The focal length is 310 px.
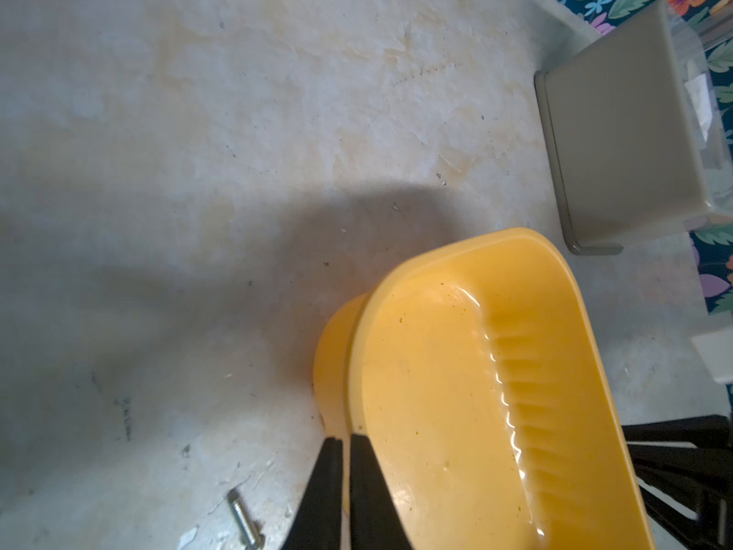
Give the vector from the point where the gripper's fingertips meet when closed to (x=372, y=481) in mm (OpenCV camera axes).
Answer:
(4, -4, -22)

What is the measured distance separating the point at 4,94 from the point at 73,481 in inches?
5.71

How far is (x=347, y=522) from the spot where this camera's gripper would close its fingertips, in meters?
0.060

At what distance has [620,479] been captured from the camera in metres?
0.175

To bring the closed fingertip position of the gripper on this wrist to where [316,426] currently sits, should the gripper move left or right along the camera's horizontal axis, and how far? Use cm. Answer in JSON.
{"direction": "left", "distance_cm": 2.3}

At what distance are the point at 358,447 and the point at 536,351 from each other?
15.8cm

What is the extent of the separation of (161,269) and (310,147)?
104 millimetres

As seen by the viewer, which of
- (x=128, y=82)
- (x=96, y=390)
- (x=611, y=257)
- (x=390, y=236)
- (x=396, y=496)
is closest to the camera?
(x=96, y=390)

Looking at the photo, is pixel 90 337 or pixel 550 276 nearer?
pixel 90 337

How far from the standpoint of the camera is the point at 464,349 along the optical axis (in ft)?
0.681

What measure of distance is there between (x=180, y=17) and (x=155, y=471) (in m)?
0.207

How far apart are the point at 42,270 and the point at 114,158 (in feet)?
0.171

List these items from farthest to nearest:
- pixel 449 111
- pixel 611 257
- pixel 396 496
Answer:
pixel 611 257, pixel 449 111, pixel 396 496

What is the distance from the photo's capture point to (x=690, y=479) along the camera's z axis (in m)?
0.181

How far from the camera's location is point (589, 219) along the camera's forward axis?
1.006ft

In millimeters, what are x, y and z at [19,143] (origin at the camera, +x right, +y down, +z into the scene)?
(-139, -50, 118)

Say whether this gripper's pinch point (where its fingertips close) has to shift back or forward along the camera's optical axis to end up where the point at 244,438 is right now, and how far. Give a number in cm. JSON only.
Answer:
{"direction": "forward", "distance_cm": 4.6}

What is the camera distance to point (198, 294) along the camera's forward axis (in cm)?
14.2

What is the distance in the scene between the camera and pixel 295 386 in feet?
0.515

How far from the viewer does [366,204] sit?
0.199 meters

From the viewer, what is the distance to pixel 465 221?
24.5 cm

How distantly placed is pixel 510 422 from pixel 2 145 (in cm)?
30.0

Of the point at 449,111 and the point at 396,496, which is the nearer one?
the point at 396,496

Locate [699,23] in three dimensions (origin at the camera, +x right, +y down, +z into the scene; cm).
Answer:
(55.0, -38.9, 52.7)

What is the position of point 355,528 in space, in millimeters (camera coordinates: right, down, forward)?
(-2, 48, 62)

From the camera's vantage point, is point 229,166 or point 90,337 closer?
point 90,337

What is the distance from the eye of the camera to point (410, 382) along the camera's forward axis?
18.3 cm
